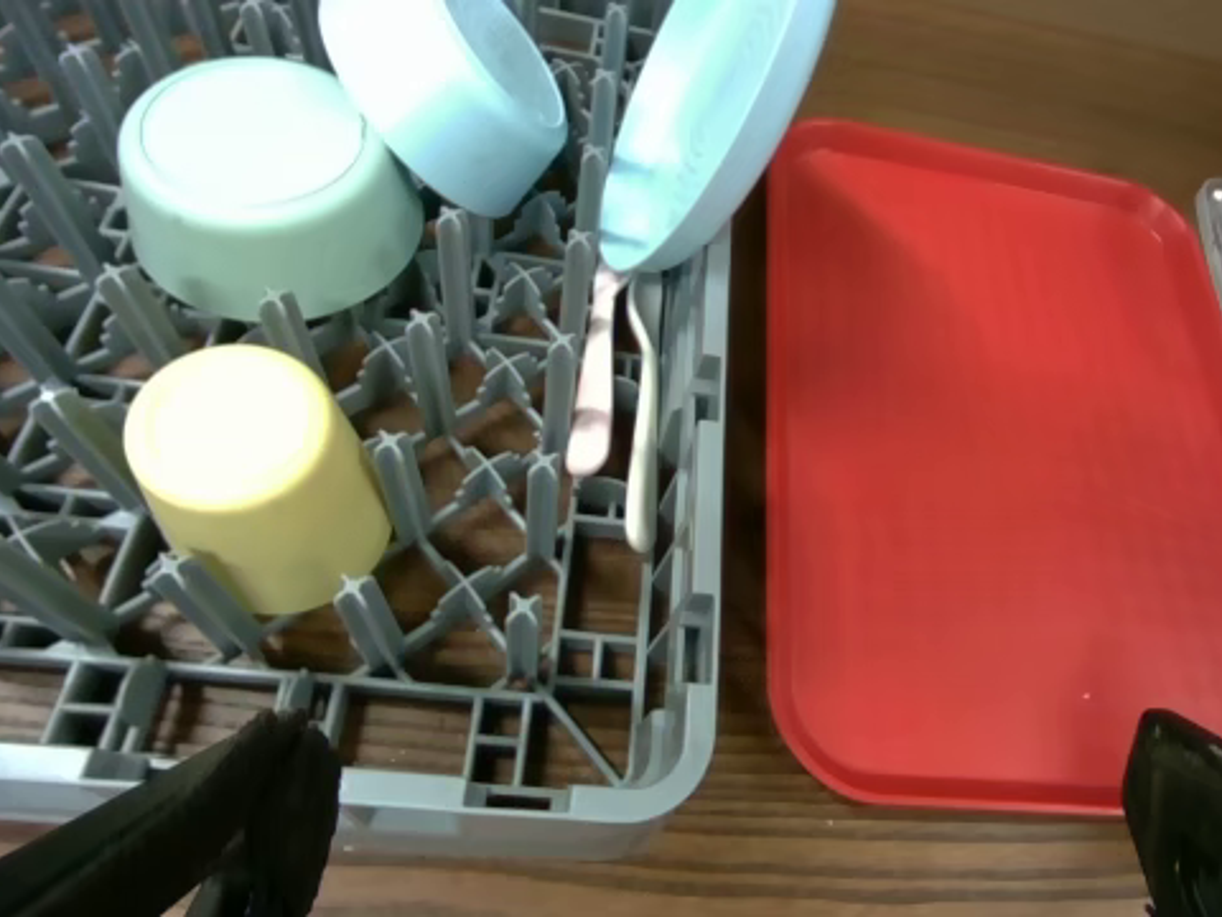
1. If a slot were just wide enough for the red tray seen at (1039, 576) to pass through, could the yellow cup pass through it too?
Yes
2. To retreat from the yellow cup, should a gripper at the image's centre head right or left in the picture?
Right
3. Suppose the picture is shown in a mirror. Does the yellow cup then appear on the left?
No
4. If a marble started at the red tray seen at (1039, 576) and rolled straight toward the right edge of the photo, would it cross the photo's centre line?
No
